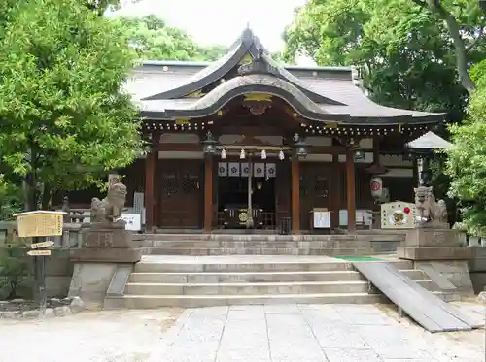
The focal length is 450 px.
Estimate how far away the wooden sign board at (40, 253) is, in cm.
759.0
